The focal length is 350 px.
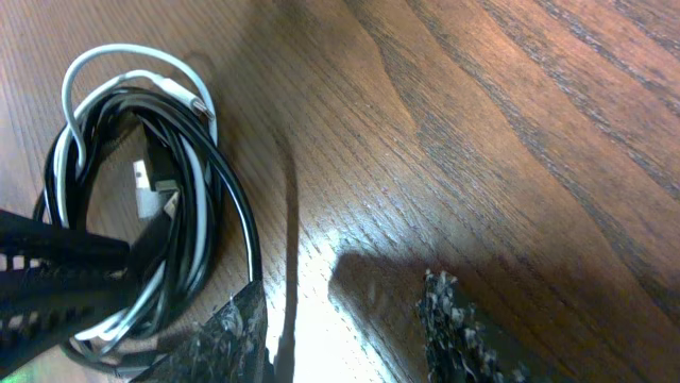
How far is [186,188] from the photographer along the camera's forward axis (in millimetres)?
131

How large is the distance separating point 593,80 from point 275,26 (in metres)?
0.106

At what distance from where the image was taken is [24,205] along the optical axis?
21.1 centimetres

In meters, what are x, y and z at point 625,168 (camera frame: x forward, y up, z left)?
(0.080, 0.005, -0.068)

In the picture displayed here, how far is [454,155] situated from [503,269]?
0.109ft

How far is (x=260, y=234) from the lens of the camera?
0.127 m

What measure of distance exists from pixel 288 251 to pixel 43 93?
0.681 ft

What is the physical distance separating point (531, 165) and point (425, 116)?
32 millimetres

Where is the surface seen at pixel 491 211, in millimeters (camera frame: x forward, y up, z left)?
(93, -6, -42)

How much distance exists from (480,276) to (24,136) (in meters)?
0.276

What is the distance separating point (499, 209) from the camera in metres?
0.092

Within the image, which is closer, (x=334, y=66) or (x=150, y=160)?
(x=334, y=66)

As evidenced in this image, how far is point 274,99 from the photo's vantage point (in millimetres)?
129

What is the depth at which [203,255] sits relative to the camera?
13.0cm

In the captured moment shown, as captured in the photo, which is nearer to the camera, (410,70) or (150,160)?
(410,70)

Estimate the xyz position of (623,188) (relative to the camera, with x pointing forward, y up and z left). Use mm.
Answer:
(80, 0, -67)

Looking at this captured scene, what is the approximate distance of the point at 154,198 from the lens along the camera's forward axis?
0.150 meters

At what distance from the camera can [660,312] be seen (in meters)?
0.075

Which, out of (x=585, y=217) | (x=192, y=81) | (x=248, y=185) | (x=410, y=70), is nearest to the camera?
(x=585, y=217)

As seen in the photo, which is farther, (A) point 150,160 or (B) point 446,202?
(A) point 150,160

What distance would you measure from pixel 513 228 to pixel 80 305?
13.4 centimetres

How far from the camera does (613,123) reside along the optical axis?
82mm

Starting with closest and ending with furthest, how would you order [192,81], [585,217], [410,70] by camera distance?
[585,217], [410,70], [192,81]
